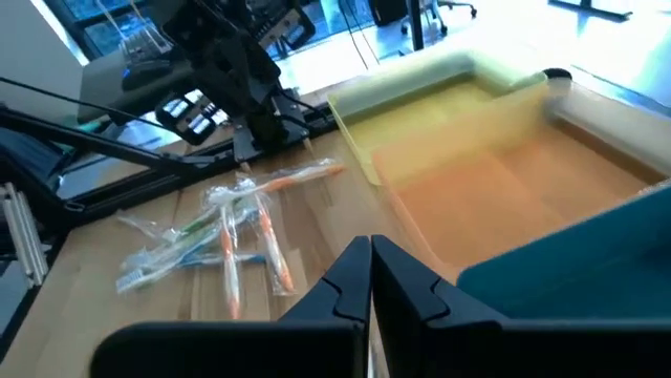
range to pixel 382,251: 90 mm
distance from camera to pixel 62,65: 2654 mm
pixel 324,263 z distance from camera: 370 mm
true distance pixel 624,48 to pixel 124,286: 2687 mm
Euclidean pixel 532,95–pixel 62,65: 3424 mm
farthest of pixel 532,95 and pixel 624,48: Pixel 624,48
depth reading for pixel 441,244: 350 mm
